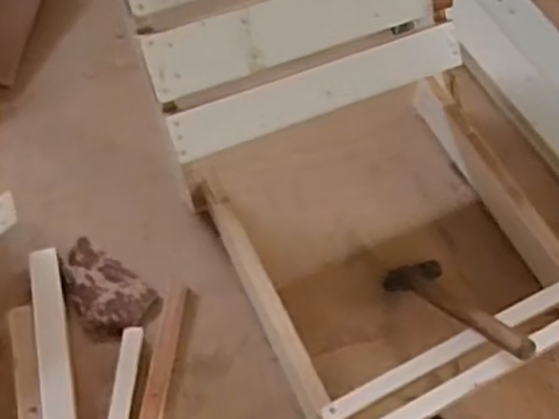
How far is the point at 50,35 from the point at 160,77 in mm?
293

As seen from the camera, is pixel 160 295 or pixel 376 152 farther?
pixel 376 152

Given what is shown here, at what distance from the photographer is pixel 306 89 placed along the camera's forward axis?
0.765 m

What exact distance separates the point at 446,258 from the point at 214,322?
0.245m

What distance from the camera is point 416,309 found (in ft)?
2.516

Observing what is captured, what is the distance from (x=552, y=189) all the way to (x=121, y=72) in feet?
1.728

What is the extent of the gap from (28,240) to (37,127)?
147mm

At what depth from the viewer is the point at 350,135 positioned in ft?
2.804

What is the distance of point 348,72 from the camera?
77.5cm

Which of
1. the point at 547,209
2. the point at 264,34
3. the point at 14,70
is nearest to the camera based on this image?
the point at 264,34

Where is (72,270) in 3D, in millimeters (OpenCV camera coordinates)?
(-197, 56, 768)

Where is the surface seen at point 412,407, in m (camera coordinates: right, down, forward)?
(0.114, 0.165, 0.652)

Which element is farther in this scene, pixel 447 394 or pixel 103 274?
pixel 103 274

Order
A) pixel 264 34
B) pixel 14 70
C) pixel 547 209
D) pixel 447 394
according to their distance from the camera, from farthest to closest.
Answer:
pixel 14 70 → pixel 547 209 → pixel 264 34 → pixel 447 394

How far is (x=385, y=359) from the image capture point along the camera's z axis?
73.5cm

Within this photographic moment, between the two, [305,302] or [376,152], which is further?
[376,152]

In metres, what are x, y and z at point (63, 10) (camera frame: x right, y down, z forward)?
(-0.266, -0.250, 0.959)

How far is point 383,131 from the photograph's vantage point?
86.1 centimetres

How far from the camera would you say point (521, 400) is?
2.277ft

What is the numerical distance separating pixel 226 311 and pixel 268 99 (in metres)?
0.212

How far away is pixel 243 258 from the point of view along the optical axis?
752 mm

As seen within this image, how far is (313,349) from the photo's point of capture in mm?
728

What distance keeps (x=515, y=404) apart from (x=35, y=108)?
0.604m
